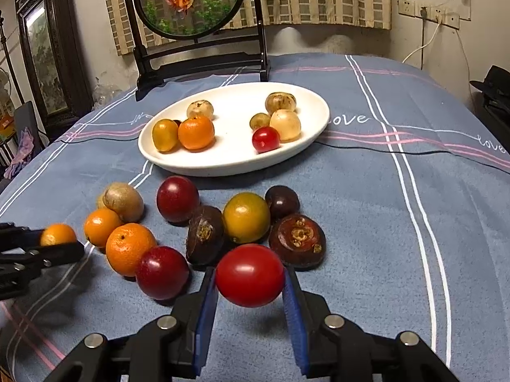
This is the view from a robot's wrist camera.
What is the distance between the camera and the larger orange mandarin near 130,241? About 7.0 inches
the round glossy red tomato-like fruit near 249,273 how wide About 1.2 inches
Of the round glossy red tomato-like fruit near 249,273 and the white oval ceramic plate, which lies nearer to the camera? The round glossy red tomato-like fruit
What's the camera's distance to the small red tomato near 265,139? About 10.4 inches
